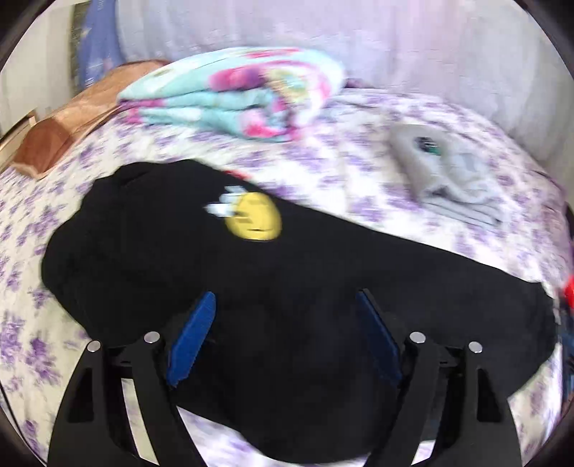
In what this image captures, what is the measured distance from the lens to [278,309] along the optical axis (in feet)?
0.466

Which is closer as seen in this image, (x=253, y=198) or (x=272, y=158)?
(x=253, y=198)

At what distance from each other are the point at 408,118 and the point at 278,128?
384 millimetres

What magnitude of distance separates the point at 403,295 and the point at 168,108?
46.0 cm

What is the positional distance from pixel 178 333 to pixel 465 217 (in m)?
0.398

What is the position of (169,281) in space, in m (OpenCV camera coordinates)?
(-0.077, 0.030, 0.132)

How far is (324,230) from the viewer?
0.193 metres

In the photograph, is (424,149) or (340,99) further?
(340,99)

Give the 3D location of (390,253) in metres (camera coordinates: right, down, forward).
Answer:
(0.102, 0.016, 0.196)

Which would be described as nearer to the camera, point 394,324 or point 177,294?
point 394,324

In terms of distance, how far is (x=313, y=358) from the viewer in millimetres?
127

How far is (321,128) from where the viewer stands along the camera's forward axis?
1.222 ft

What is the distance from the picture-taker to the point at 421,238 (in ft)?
0.778

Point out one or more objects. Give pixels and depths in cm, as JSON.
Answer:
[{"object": "floral blanket", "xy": [233, 97], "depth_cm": 28.3}, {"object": "black pants", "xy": [251, 287], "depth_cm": 14.5}, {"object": "grey folded garment", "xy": [445, 179], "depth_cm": 25.3}, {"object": "flowered bedspread", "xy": [323, 172], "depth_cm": 27.9}]

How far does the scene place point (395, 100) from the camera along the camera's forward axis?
44.6 cm

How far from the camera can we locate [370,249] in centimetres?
19.3

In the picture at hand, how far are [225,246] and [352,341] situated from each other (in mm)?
114

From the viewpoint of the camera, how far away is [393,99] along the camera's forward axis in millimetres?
448
